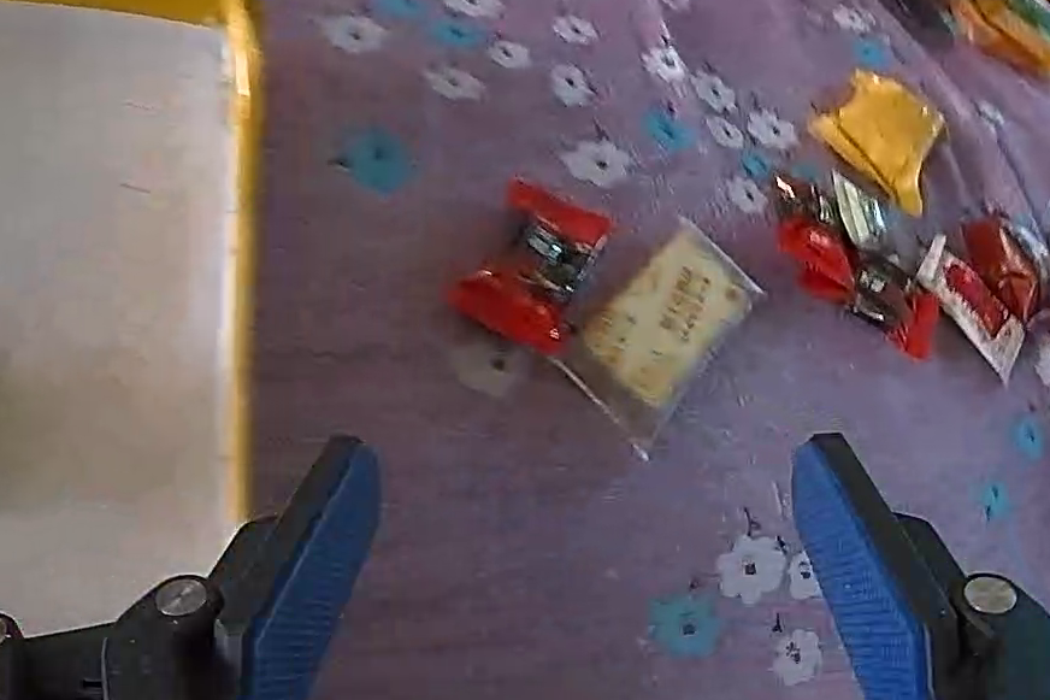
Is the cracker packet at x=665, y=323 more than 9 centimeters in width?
no
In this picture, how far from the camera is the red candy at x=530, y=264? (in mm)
231
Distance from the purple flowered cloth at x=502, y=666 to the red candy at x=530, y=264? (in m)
0.12
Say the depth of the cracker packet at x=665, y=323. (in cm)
25
